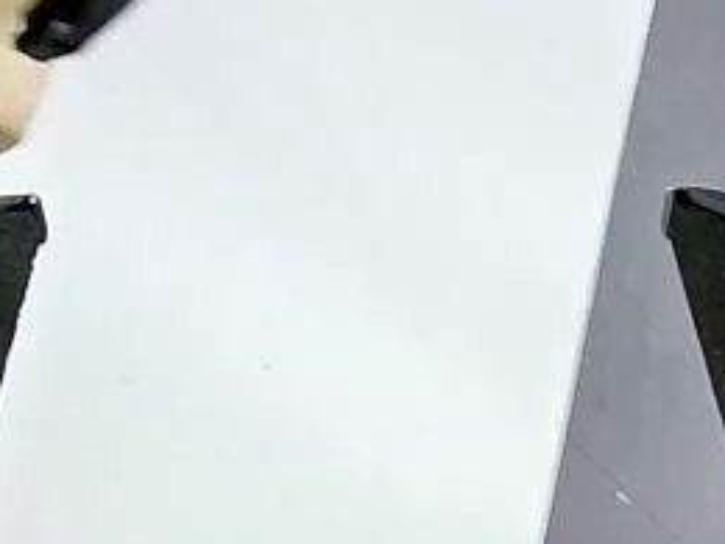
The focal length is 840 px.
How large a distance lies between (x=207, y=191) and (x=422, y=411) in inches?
6.60

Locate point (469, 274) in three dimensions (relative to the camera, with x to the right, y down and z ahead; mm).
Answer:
(57, 1, 456)

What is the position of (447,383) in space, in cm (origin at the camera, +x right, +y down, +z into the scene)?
(4.3, 5.5, 43.8)

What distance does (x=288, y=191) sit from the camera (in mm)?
349

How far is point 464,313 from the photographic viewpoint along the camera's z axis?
450 mm

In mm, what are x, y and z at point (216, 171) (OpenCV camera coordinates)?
(-56, -38, 318)

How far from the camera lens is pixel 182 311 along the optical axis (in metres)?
0.307

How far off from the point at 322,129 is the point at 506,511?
0.793ft

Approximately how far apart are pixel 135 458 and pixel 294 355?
8.2 cm

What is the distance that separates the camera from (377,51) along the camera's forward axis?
0.394 m

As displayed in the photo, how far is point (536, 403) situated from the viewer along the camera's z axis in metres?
0.507

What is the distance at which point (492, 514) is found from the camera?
46.7 cm

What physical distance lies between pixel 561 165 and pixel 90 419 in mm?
357

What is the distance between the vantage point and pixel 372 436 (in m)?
0.392

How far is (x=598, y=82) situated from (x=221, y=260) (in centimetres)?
36.5

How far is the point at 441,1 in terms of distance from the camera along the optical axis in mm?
437

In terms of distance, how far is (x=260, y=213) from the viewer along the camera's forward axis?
336mm

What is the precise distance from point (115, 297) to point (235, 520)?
10.0 centimetres
